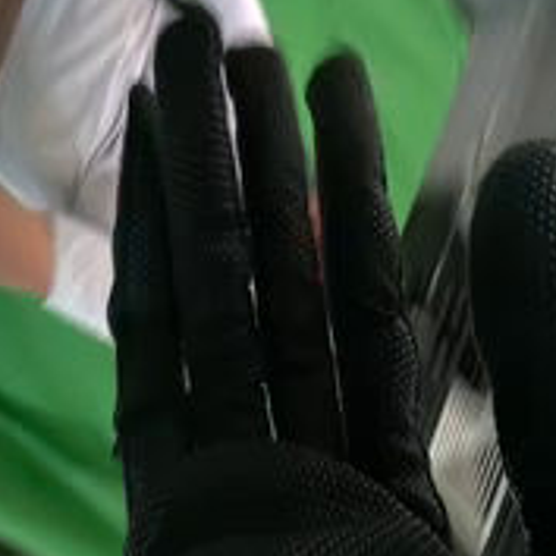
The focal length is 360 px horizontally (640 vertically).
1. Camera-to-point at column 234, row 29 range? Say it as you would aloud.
sixty-four centimetres
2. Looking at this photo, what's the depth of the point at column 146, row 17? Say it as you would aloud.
sixty-four centimetres
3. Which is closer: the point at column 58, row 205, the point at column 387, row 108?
the point at column 58, row 205
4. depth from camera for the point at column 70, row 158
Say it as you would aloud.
sixty-three centimetres
